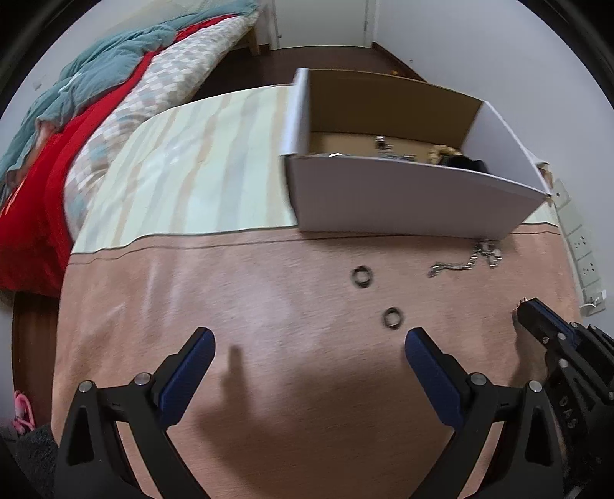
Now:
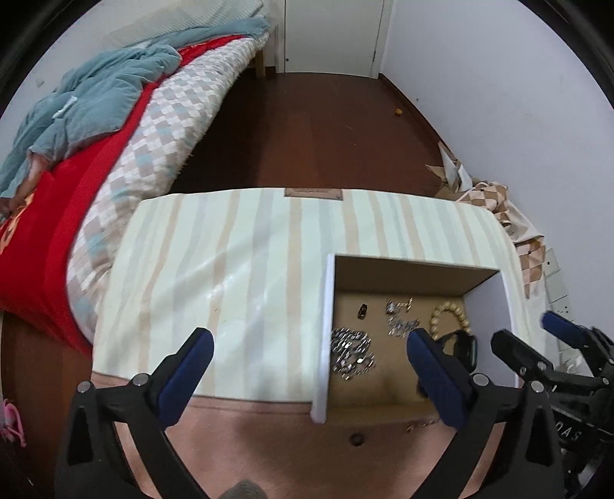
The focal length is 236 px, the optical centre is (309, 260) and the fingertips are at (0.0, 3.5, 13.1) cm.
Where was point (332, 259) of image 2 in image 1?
[305, 72]
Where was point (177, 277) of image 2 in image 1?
[168, 148]
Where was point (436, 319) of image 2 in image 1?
[435, 155]
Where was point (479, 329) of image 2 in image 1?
[484, 157]
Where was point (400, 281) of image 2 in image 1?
[390, 122]
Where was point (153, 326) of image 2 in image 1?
[139, 186]
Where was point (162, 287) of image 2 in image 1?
[153, 159]
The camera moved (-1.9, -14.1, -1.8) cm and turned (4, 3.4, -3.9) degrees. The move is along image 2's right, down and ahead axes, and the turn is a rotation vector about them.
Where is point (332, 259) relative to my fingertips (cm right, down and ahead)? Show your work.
Match in image 1: (305, 72)
Lens distortion: too large to triangulate
Estimated depth ≈ 16.8 cm
Right of the camera = (x - centre x) × depth / focal length = (332 - 309) × 16.8 / 236 = 1.6 cm
Down from the camera = (y - centre y) × depth / focal length = (259 - 260) × 16.8 / 236 = -0.1 cm
From the fingertips = (right, down, depth) - fingertips = (1.6, -0.1, 16.8) - (0.0, 3.5, 13.1) = (1.6, -3.6, 3.7) cm
Would closing now pinch that exact spot? no
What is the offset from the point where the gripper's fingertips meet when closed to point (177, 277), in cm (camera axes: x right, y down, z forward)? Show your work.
Match in image 1: (168, 148)
Lens distortion: too large to triangulate
Estimated depth ≈ 22.5 cm
Right of the camera ≈ -14.2 cm
Down from the camera ≈ 1.8 cm
From the fingertips = (right, down, depth) - fingertips = (-14.2, 1.8, 22.5) - (0.0, 3.5, 13.1) = (-14.2, -1.7, 9.4) cm
Would closing now pinch that exact spot? no
